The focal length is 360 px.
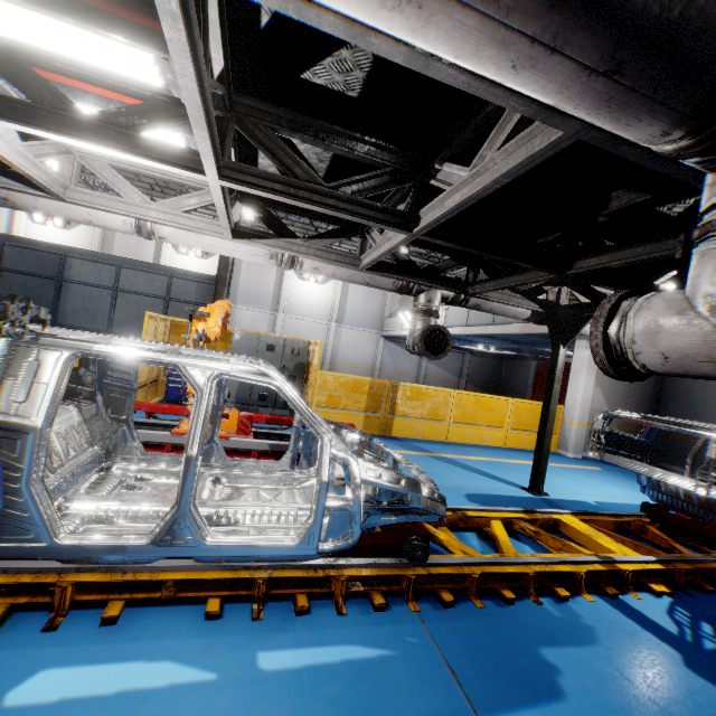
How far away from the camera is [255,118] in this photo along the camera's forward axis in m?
3.23

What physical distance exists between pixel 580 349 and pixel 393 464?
373 inches

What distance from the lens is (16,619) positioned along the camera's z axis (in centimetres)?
234

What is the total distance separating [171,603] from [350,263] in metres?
4.63

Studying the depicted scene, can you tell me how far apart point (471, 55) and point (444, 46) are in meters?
0.11

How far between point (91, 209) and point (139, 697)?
528cm

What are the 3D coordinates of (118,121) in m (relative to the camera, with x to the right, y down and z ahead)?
(-2.00, -1.97, 2.98)

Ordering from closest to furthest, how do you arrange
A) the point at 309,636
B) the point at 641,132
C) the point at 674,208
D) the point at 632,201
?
the point at 641,132 → the point at 309,636 → the point at 632,201 → the point at 674,208

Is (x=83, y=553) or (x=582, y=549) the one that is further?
(x=582, y=549)

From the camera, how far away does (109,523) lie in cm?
297

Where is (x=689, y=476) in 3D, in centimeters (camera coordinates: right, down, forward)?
(592, 211, 639)

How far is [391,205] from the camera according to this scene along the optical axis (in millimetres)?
4547

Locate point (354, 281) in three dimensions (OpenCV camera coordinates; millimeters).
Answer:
(-65, -1270, 5934)

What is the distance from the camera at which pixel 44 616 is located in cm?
239

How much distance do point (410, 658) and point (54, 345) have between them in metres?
3.22

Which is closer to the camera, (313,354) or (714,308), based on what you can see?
(714,308)

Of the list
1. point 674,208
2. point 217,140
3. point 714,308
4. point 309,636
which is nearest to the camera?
point 714,308

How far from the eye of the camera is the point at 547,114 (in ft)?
5.85

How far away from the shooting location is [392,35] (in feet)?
4.50

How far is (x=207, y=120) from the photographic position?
8.36 ft

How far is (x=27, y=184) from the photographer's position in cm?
445

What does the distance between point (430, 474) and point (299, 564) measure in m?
4.35

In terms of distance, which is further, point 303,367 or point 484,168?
point 303,367
